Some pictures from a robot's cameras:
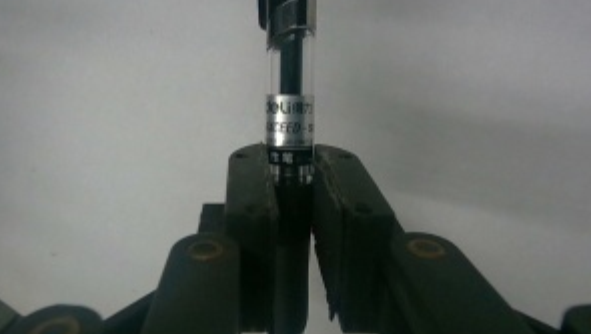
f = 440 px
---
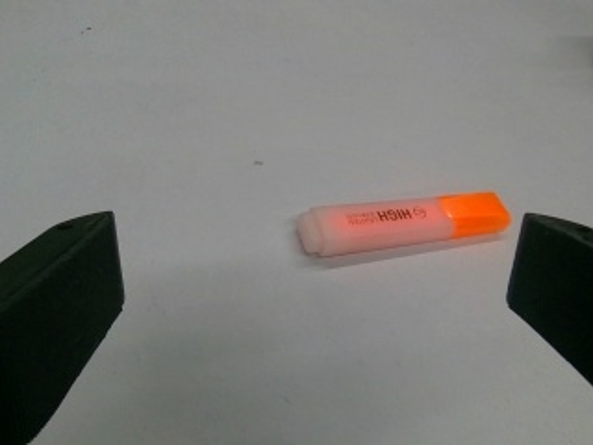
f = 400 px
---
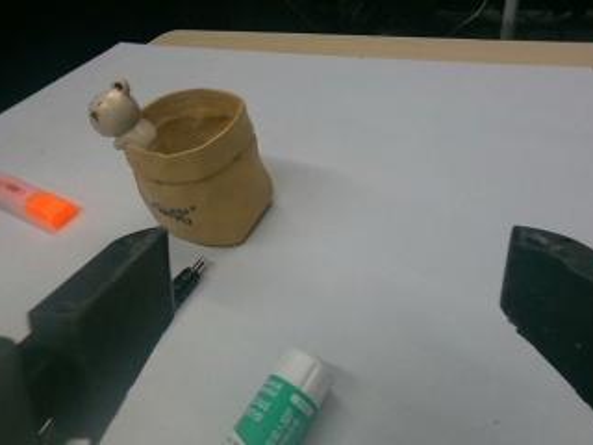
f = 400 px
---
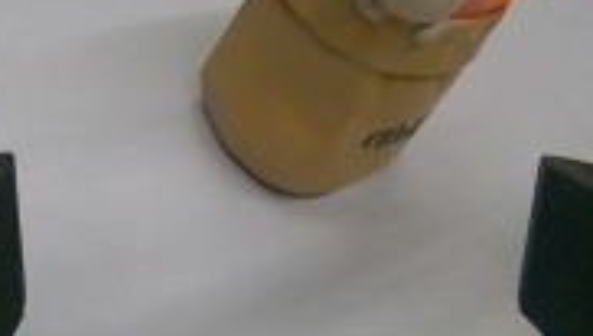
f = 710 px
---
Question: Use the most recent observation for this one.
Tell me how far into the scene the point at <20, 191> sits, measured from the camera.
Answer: approx. 20.5 cm

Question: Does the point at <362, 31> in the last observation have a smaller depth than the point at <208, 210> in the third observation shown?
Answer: yes

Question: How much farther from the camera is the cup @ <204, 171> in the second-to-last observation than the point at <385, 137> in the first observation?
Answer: 8.2 cm

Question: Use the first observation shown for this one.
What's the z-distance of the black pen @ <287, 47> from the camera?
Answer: approx. 8.8 cm

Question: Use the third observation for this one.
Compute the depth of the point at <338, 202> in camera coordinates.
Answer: approx. 26.9 cm

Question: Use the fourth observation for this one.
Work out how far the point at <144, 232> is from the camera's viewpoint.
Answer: approx. 21.3 cm

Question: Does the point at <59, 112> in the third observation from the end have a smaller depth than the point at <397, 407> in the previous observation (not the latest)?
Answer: no

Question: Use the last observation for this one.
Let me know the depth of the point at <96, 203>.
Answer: approx. 21.3 cm

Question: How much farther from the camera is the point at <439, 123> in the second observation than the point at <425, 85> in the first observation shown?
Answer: 15.6 cm

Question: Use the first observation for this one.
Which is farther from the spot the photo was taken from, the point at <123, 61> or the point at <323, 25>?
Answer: the point at <123, 61>

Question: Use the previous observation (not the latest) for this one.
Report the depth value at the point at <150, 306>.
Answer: approx. 8.2 cm

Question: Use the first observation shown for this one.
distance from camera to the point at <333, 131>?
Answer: approx. 14.1 cm

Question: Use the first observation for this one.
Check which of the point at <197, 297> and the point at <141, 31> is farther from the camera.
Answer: the point at <141, 31>

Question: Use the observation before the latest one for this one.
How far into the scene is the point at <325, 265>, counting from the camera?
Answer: approx. 23.4 cm

